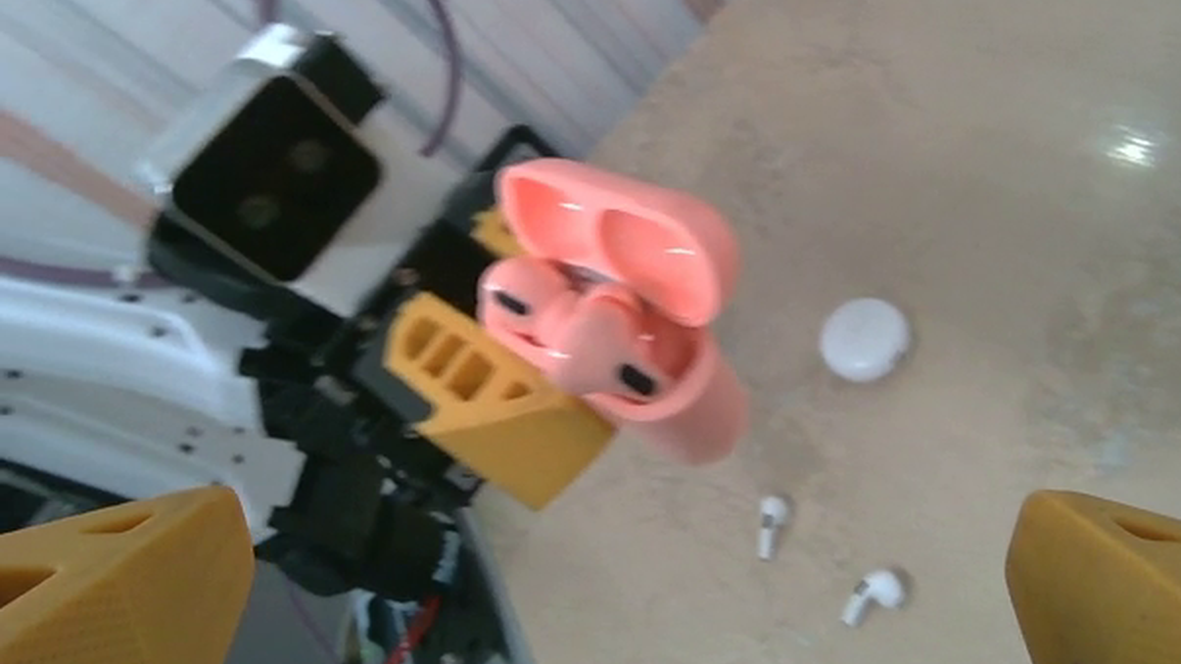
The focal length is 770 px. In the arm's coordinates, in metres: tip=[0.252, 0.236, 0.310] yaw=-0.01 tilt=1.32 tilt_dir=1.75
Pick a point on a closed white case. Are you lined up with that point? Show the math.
Closed white case: at (866, 337)
Going straight down, the gripper lands: below the picture
Gap right in the picture ≈ -0.041 m
Gap up in the picture ≈ 0.225 m
Picture right, in the arm's axes = (cos(yaw), sin(yaw)) = (cos(-0.01), sin(-0.01)) = (1.000, -0.010)
Picture up, in the arm's axes = (-sin(yaw), cos(yaw)) = (0.010, 1.000)
Move = gap right × picture right + gap up × picture up = -0.041 × (1.000, -0.010) + 0.225 × (0.010, 1.000) = (-0.039, 0.225) m
Target = tip + move = (0.252, 0.236) + (-0.039, 0.225) = (0.213, 0.461) m
Distance to move = √((-0.039)² + 0.225²) = 0.228 m
Lined up (within 0.02 m)? 0.228 ≥ 0.02, so no
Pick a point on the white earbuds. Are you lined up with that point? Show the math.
White earbuds: at (774, 523)
Going straight down, the gripper lands: below the picture
Gap right in the picture ≈ -0.118 m
Gap up in the picture ≈ 0.146 m
Picture right, in the arm's axes = (cos(yaw), sin(yaw)) = (cos(-0.01), sin(-0.01)) = (1.000, -0.010)
Picture up, in the arm's axes = (-sin(yaw), cos(yaw)) = (0.010, 1.000)
Move = gap right × picture right + gap up × picture up = -0.118 × (1.000, -0.010) + 0.146 × (0.010, 1.000) = (-0.117, 0.147) m
Target = tip + move = (0.252, 0.236) + (-0.117, 0.147) = (0.135, 0.383) m
Distance to move = √((-0.117)² + 0.147²) = 0.188 m
Lined up (within 0.02 m)? 0.188 ≥ 0.02, so no
